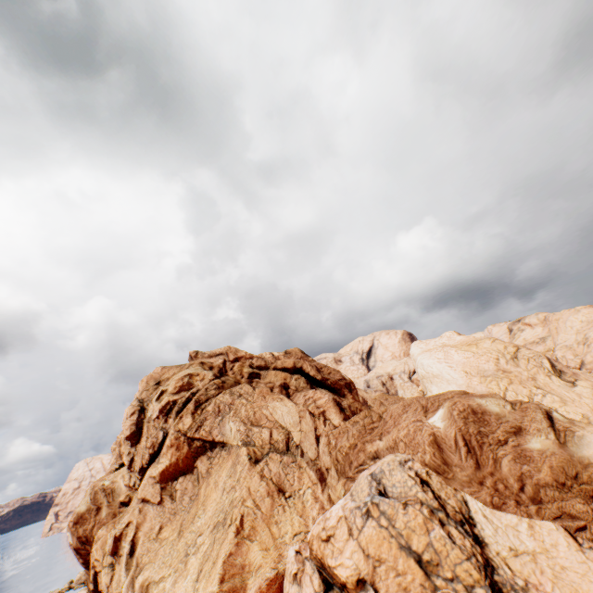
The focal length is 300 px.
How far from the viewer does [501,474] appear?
20.5 metres

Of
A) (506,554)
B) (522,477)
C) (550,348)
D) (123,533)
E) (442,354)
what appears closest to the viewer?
(506,554)

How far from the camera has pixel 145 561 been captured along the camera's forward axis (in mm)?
22922

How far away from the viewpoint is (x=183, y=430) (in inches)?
1143

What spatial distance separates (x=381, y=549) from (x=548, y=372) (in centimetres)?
2345

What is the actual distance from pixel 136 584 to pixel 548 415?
1298 inches

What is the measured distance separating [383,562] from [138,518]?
20.1 m

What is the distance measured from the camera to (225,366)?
128 feet

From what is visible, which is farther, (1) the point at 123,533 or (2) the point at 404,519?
(1) the point at 123,533

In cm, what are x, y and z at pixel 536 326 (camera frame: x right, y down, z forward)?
(6310, 790, 7781)

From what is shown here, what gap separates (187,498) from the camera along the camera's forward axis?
2631 centimetres

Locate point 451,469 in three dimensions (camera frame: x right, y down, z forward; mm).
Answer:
(11360, 12649, 21703)

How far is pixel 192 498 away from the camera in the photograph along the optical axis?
26.4 meters

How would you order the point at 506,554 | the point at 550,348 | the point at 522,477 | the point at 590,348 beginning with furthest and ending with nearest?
1. the point at 550,348
2. the point at 590,348
3. the point at 522,477
4. the point at 506,554

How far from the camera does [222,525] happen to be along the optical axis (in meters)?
23.0

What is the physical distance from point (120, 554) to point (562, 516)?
32.6 meters

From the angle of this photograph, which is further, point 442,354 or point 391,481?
point 442,354

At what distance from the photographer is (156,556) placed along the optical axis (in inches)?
904

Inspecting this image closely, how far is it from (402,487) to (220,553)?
543 inches

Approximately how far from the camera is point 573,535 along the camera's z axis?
18.5 m

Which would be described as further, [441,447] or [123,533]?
[123,533]

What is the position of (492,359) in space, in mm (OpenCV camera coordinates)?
(20696, 6703, 31312)

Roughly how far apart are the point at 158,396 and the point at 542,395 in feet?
125
